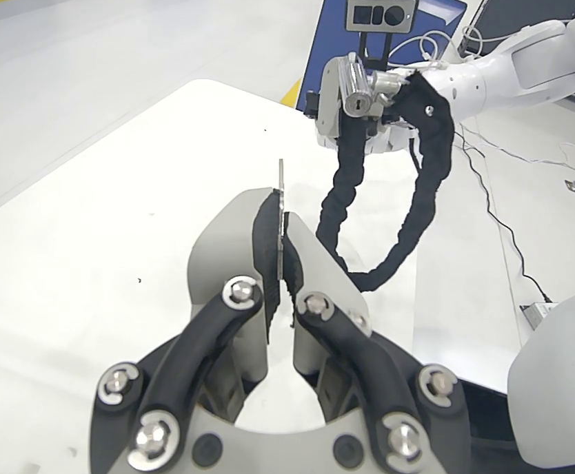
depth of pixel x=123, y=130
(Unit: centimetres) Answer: Roughly 61.0 centimetres.
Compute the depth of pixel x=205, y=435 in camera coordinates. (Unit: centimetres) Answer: Roughly 6.3 centimetres.
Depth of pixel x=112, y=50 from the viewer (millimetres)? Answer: Roughly 2060 millimetres.
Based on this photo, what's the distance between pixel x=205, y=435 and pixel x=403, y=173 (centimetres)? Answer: Roughly 72.8 centimetres.
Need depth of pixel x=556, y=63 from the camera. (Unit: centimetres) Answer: Roughly 43.0 centimetres.
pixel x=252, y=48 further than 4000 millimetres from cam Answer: No.
